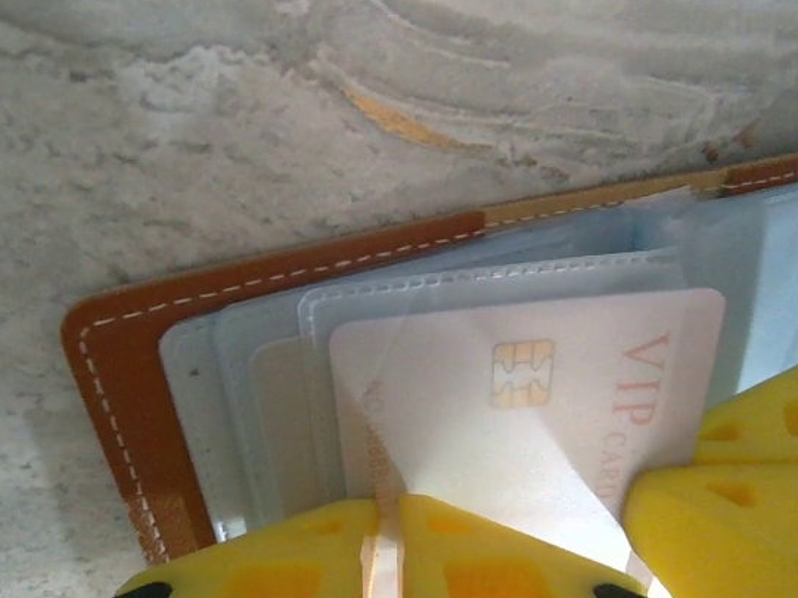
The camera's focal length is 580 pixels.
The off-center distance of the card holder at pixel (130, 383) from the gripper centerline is 32 millimeters to the left.
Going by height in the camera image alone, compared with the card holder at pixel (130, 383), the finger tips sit lower.
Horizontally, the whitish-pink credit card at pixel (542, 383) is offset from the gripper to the right.
